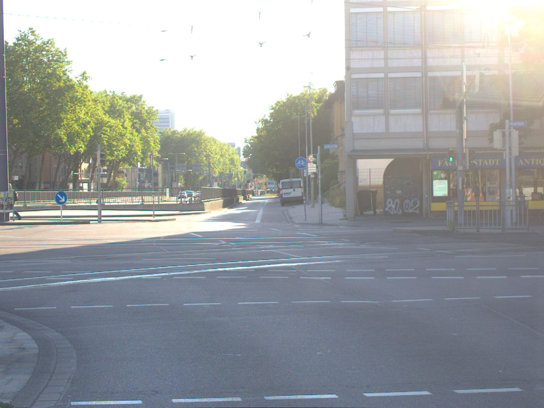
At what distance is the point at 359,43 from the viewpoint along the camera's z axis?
5519 cm

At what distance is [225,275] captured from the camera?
1957cm

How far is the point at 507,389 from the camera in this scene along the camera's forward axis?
8.81m

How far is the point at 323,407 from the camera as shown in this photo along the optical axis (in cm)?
800

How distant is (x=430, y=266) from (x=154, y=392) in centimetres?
1293

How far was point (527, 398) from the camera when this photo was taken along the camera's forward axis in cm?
844

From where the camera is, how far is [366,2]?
55169 mm

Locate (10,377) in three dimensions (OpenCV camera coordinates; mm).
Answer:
(-2081, 1374, 9283)

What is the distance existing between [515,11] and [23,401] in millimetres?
49080

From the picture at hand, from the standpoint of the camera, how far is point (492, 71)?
54.5 metres

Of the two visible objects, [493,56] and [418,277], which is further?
[493,56]

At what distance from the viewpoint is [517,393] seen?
849 cm

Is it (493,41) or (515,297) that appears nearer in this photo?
(515,297)

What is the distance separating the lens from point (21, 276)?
19.9 metres

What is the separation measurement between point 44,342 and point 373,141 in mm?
44697

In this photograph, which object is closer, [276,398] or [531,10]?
[276,398]

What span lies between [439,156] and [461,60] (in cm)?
495

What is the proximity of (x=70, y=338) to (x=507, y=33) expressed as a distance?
45.7 meters

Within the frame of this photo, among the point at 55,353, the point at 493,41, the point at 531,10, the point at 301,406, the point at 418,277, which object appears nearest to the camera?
the point at 301,406

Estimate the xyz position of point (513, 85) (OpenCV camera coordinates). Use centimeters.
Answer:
(1093, -531, 5267)

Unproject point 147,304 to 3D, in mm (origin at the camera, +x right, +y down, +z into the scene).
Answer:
(-1605, 1279, 15002)

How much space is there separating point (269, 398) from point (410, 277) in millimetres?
10617

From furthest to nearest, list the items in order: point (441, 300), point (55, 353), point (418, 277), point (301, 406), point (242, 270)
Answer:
point (242, 270) > point (418, 277) > point (441, 300) > point (55, 353) > point (301, 406)
